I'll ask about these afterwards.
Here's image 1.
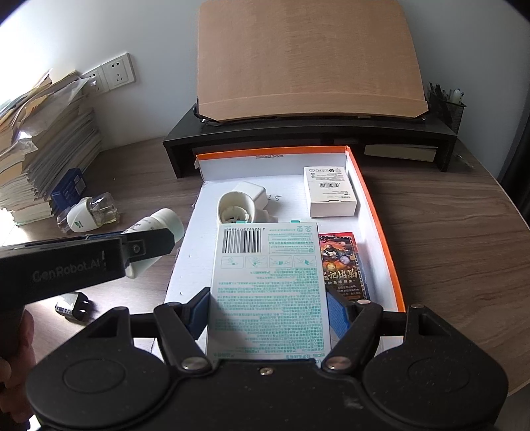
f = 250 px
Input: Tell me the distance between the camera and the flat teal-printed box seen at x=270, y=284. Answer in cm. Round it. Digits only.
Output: 13
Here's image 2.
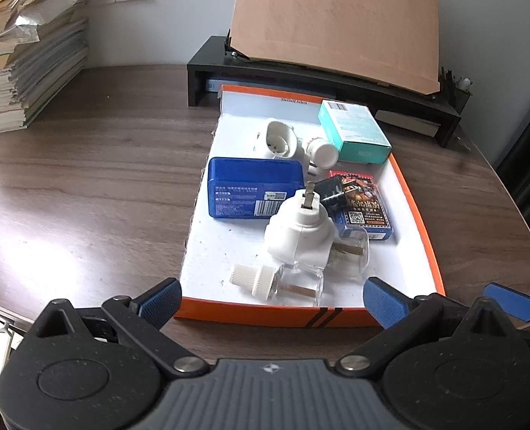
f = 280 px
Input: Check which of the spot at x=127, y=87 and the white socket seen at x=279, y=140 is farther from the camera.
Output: spot at x=127, y=87
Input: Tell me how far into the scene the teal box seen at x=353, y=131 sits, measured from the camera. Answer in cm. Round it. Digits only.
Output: 33
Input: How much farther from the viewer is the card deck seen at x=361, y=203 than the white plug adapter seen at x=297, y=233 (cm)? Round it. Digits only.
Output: 8
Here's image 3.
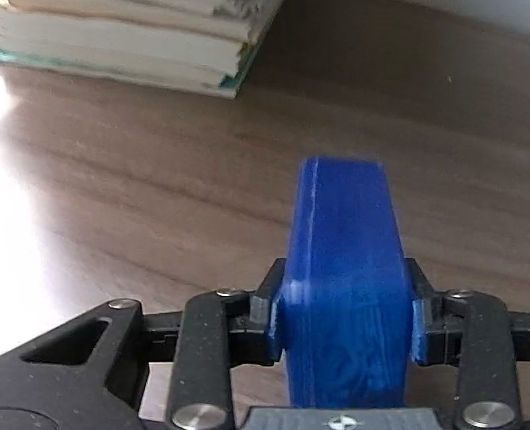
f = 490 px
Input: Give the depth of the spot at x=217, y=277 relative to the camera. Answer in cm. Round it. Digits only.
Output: 22
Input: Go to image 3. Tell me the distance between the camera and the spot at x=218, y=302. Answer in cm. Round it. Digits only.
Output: 11
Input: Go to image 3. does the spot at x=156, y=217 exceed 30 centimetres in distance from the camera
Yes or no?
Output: no
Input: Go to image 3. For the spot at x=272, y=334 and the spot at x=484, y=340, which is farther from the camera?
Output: spot at x=272, y=334
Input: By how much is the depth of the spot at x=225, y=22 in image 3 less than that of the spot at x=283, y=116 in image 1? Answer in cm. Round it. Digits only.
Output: 7
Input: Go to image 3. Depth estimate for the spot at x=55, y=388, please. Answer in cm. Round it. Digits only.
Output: 7
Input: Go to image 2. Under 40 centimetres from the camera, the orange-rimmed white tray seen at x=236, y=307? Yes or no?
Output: yes
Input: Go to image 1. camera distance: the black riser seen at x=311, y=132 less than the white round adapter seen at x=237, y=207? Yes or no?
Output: no
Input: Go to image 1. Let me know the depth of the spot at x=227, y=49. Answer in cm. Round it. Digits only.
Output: 33
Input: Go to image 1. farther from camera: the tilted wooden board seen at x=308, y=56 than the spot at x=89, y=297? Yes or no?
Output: yes
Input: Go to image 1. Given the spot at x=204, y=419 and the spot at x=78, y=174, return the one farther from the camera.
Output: spot at x=78, y=174
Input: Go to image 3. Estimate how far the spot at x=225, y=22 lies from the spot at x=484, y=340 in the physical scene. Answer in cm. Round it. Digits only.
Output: 25
